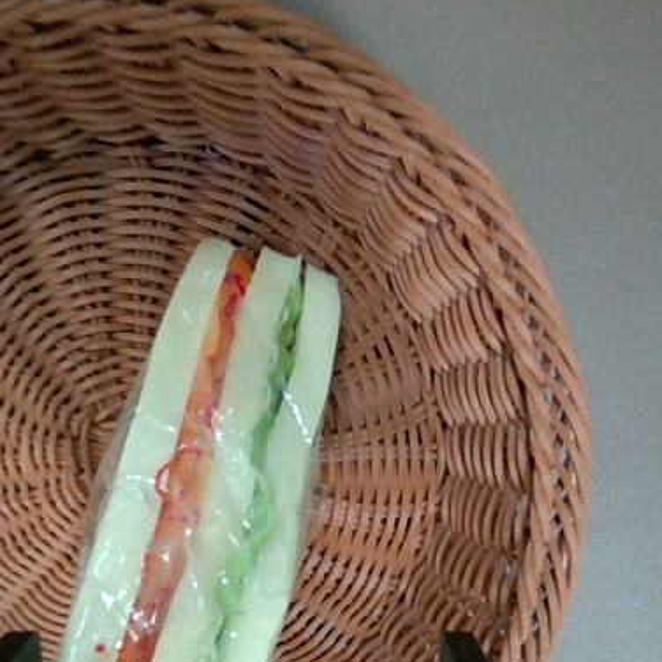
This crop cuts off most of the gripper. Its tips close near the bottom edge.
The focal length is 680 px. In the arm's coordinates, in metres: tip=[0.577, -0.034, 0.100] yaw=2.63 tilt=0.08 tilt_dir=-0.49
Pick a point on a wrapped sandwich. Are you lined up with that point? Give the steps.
Wrapped sandwich: pixel (208, 544)
Going straight down, the gripper lands at: (264, 646)
Offset right in the image ≈ -0.012 m
Offset up in the image ≈ 0.027 m
Image right, in the arm's axes = (cos(yaw), sin(yaw)) = (cos(2.63), sin(2.63)) = (-0.872, 0.490)
Image up, in the arm's axes = (-sin(yaw), cos(yaw)) = (-0.490, -0.872)
Move = offset right × image right + offset up × image up = -0.012 × (-0.872, 0.490) + 0.027 × (-0.490, -0.872) = (-0.003, -0.029) m
New position = tip + move = (0.577, -0.034) + (-0.003, -0.029) = (0.574, -0.063) m
Length of the move = √((-0.003)² + (-0.029)²) = 0.029 m
Lined up (within 0.02 m)? 0.029 ≥ 0.02, so no
